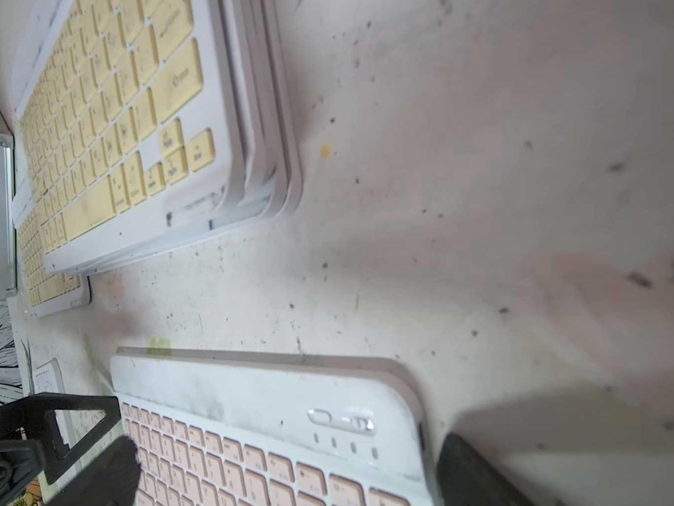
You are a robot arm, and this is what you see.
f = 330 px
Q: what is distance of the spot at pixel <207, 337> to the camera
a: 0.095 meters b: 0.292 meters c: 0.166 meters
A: c
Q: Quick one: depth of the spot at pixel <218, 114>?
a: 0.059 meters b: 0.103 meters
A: b
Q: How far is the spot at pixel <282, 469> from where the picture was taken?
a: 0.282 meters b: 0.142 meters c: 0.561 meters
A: b
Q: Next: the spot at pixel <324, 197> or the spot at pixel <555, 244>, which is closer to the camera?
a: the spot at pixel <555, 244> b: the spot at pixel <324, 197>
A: a
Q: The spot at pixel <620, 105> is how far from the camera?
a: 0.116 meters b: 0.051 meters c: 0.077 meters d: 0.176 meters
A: c
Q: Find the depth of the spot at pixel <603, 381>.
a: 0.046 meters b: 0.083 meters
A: b
